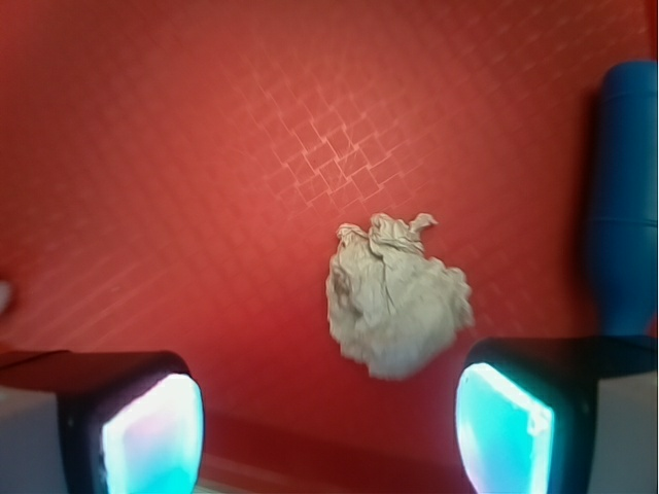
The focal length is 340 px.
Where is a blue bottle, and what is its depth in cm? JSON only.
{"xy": [622, 196], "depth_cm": 9.9}
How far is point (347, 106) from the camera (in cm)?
12.4
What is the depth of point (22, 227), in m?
0.13
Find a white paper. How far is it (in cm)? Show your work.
Position in the image: (397, 296)
Opposite edges: (392, 218), (405, 377)
Size in pixels = √((405 − 392)² + (377 − 218)²) = 160 px
Physical size ≈ 5.0 cm
Distance = focal length × physical size / size in pixels = 340 × 5.0 / 160 = 10.6 cm
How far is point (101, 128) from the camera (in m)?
0.13
